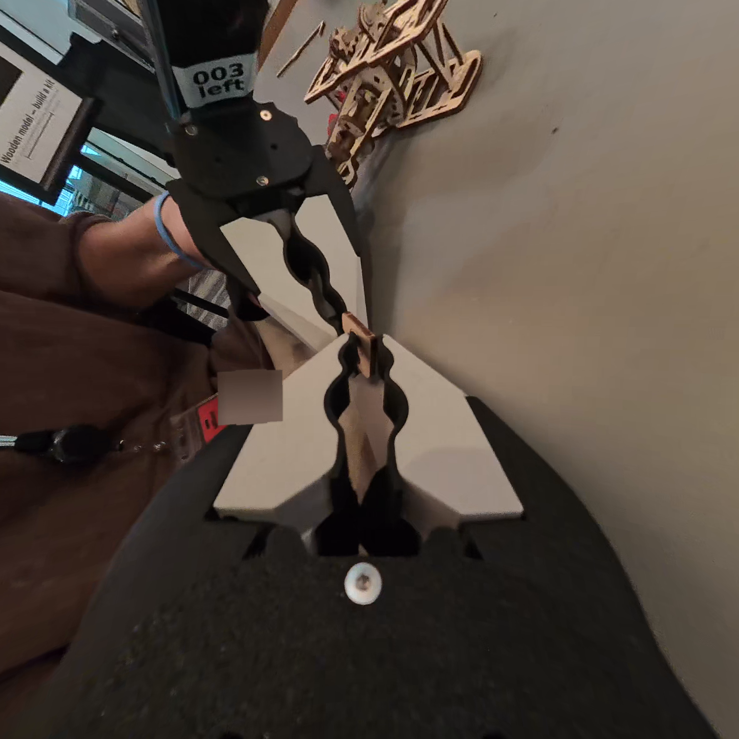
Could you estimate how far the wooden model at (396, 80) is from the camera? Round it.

20 centimeters, roughly.

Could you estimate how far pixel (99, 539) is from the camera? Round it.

20 centimeters, roughly.

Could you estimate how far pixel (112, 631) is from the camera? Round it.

5 centimeters, roughly.

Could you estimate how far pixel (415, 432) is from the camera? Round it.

8 centimeters, roughly.

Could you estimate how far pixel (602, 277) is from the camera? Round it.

11 centimeters, roughly.

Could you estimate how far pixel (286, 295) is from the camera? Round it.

16 centimeters, roughly.

